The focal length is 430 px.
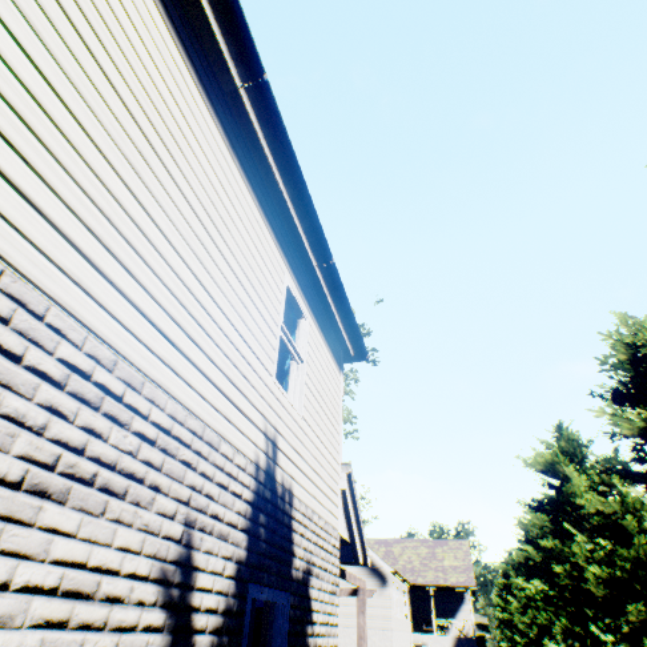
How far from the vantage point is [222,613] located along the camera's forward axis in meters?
3.03

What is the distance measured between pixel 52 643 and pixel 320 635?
415 cm

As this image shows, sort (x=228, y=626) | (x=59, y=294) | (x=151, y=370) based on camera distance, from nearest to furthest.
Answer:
(x=59, y=294) < (x=151, y=370) < (x=228, y=626)

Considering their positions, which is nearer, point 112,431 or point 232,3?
point 112,431

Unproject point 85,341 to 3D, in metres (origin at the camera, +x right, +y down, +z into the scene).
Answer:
(-1.24, 0.10, 2.15)

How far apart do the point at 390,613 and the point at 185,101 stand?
31549 mm

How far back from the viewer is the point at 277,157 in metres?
4.96

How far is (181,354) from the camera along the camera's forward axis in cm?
299

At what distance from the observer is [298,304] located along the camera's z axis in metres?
5.91

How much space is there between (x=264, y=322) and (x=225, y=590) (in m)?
2.50

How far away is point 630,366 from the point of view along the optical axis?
31.7ft

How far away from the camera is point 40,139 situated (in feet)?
6.77

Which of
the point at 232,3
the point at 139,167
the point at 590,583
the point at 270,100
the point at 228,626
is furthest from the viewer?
the point at 590,583

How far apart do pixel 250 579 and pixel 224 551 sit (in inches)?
22.2

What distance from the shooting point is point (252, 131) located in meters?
4.71

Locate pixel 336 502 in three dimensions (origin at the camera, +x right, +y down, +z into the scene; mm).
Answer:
(171, 2743, 6445)

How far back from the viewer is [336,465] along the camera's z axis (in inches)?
265

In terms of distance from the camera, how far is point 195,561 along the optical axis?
9.16 ft

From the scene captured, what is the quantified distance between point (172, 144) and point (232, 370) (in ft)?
6.18

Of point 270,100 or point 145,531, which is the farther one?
point 270,100

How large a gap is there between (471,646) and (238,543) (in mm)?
39218

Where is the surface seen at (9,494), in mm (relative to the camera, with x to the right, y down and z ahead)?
(-1285, 699, 1652)
